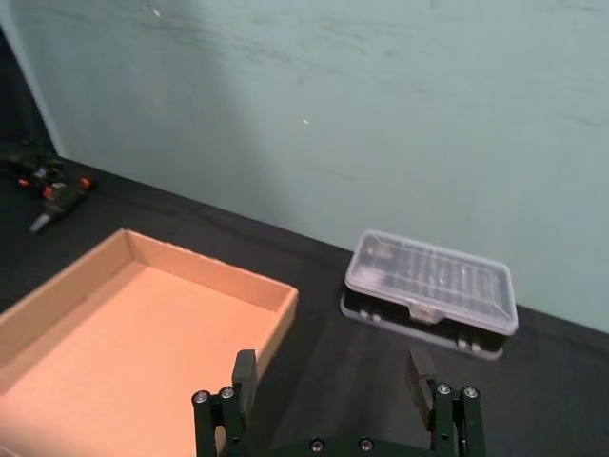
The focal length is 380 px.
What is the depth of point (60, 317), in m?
0.339
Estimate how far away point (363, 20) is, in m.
0.547
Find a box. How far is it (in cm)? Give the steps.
Location: (447, 297)
Endpoints: (349, 268), (516, 317)
Size in pixels = sqrt((516 - 349)^2 + (317 - 268)^2) = 174 px
True size: about 15.3 cm
Distance from the camera = focal length * true size / size in pixels = 380 * 15.3 / 174 = 33.4 cm
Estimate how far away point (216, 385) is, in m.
0.303
